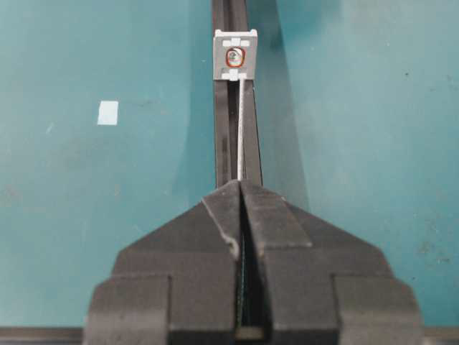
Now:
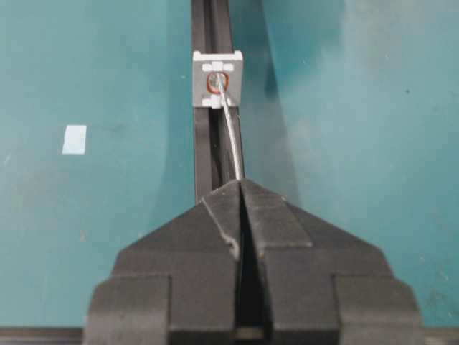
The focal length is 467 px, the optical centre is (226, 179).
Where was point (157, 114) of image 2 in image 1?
[180, 92]
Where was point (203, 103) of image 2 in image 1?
[222, 77]
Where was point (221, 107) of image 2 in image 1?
[238, 80]
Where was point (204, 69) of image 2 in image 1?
[224, 45]
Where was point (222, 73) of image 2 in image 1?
[240, 49]
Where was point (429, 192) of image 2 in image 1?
[423, 160]
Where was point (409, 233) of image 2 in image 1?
[404, 194]
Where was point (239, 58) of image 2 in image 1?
[254, 35]
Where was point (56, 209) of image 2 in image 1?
[92, 171]
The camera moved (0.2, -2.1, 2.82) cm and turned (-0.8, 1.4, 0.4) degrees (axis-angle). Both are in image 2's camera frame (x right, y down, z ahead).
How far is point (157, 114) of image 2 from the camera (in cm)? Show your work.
Same point in image 1: (180, 92)
Lens distortion: small
Corrected for the turn = (180, 92) rotated by (0.8, -1.4, -0.4) degrees = (168, 85)
Shift in y = 85 − 114 = -29 px
Pixels from centre = 85 − 179 = -94 px
Depth = (focal length × move down − pixels from centre × move ahead) ÷ shift = (467 × (-2.1) − (-94) × 2.82) ÷ (-29) = (-980.7 − (-265.08)) ÷ (-29) = -715.62 ÷ (-29) = 24.7 cm
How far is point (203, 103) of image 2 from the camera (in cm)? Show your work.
Same point in image 1: (222, 77)
Lens distortion: small
Corrected for the turn = (222, 77) rotated by (0.8, -1.4, -0.4) degrees = (210, 70)
Shift in y = 70 − 103 = -33 px
Pixels from centre = 70 − 179 = -109 px
Depth = (focal length × move down − pixels from centre × move ahead) ÷ shift = (467 × (-2.1) − (-109) × 2.82) ÷ (-33) = (-980.7 − (-307.38)) ÷ (-33) = -673.32 ÷ (-33) = 20.4 cm
